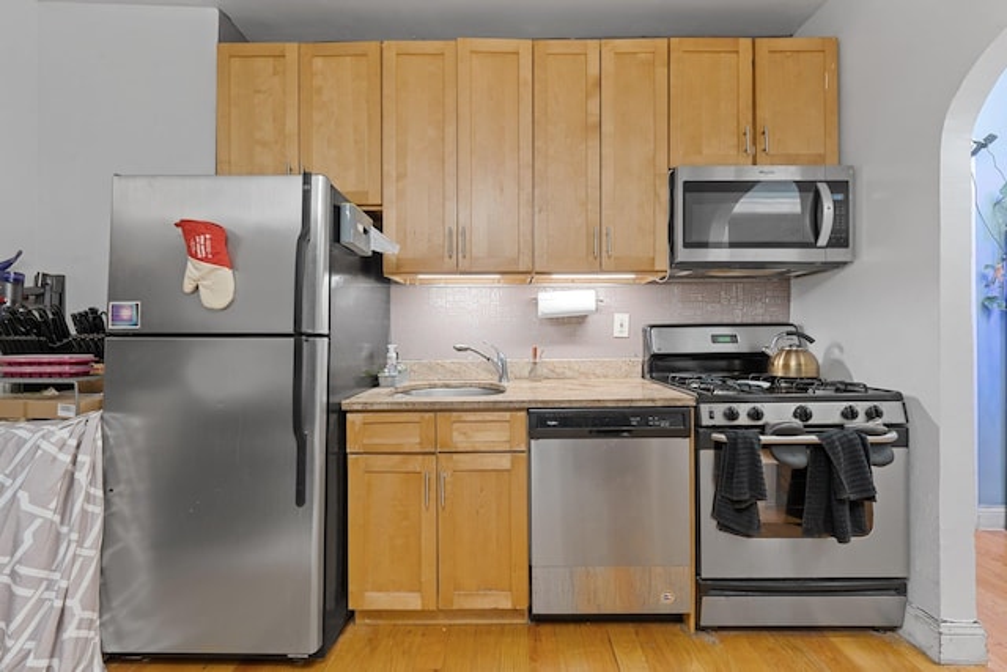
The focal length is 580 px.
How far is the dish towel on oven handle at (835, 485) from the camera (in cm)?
203.9
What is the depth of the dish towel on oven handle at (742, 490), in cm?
207.4
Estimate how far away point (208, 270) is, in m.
1.92
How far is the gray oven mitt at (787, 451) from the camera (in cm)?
207.6
